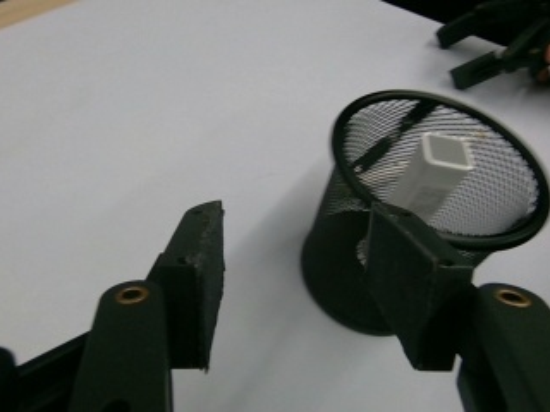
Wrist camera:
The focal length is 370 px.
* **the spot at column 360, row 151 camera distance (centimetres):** 19.2
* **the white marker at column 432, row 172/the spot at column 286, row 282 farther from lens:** spot at column 286, row 282
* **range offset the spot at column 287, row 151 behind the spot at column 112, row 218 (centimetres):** 5.6
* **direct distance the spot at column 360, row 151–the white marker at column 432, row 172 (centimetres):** 4.3
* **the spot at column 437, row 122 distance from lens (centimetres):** 18.5
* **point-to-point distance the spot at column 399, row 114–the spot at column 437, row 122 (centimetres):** 1.9
